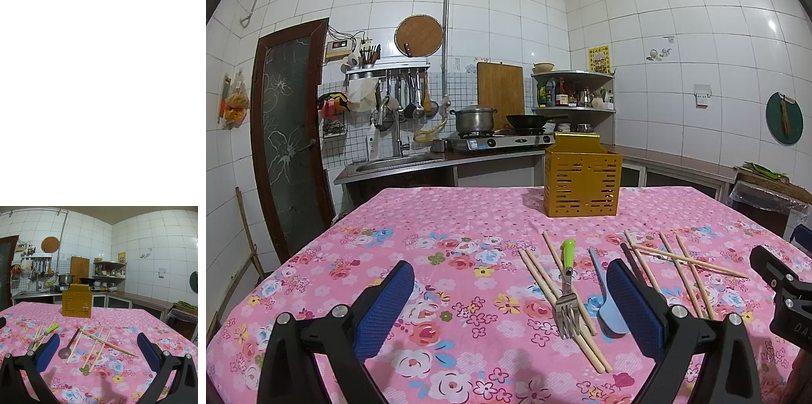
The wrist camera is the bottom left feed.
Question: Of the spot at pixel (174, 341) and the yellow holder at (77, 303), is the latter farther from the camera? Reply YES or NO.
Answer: YES

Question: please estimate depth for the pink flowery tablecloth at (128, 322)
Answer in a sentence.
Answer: I'd estimate 0.468 m.

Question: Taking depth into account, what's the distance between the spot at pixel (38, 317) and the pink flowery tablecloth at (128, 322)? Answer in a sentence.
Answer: It's about 0.461 m.

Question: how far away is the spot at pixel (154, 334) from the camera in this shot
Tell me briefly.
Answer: Around 0.332 m.

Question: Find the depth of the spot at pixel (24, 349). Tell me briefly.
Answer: About 0.183 m.

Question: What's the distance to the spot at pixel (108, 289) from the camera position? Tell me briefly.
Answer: 1.991 m.

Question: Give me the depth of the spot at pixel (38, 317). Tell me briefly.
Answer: Somewhere near 0.400 m.

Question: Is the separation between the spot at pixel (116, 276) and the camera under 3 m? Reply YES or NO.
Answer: YES

